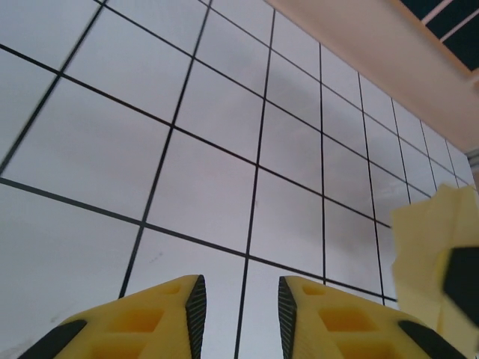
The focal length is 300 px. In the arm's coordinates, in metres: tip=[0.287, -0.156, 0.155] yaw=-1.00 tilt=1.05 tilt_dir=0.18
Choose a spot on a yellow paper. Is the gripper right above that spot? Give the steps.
Yellow paper: at (434, 240)
Going straight down, the gripper lands at: (122, 310)
Offset right in the picture ≈ 0.198 m
Offset up in the picture ≈ 0.053 m
Picture right, in the arm's axes = (cos(yaw), sin(yaw)) = (cos(-1.00), sin(-1.00)) = (0.540, -0.841)
Picture up, in the arm's axes = (-sin(yaw), cos(yaw)) = (0.841, 0.540)
Move = offset right * picture right + offset up * picture up = 0.198 * (0.540, -0.841) + 0.053 * (0.841, 0.540) = (0.151, -0.138) m
Target = tip + move = (0.287, -0.156) + (0.151, -0.138) = (0.438, -0.294) m
Distance to move = sqrt(0.151^2 + (-0.138)^2) = 0.205 m
Lined up (within 0.02 m)? 0.205 >= 0.02, so no
